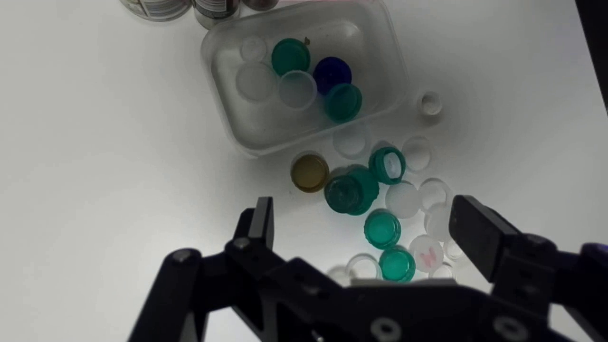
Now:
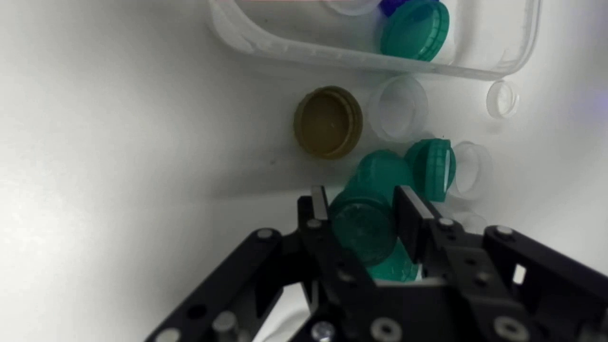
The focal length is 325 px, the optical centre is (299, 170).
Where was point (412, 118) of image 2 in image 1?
[365, 140]
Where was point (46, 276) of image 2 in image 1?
hidden
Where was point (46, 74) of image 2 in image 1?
[187, 192]
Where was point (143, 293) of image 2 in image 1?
hidden
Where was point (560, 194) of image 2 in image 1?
[517, 141]
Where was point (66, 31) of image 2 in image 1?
[189, 173]
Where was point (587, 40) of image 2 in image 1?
[494, 28]
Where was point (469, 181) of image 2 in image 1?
[424, 161]
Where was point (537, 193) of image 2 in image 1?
[492, 148]
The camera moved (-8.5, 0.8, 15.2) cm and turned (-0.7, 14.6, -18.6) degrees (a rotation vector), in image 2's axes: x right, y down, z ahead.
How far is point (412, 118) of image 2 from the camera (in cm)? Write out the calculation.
Match in image 1: (365, 140)
Lens distortion: small
With the camera's turn undone = (365, 140) rotated by (0.7, -14.6, 18.6) degrees = (289, 146)
Parallax in x = 289 - 412 = -123 px
Pixels from centre = 289 - 299 = -10 px
Depth = (focal length * move right - pixels from centre * move ahead) / parallax = (325 * (-8.5) - (-10) * 15.2) / (-123) = (-2762.5 - (-152)) / (-123) = -2610.5 / (-123) = 21.2 cm
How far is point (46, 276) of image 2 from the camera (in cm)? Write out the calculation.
Match in image 1: hidden, so can't triangulate
Depth ~ 13.8 cm
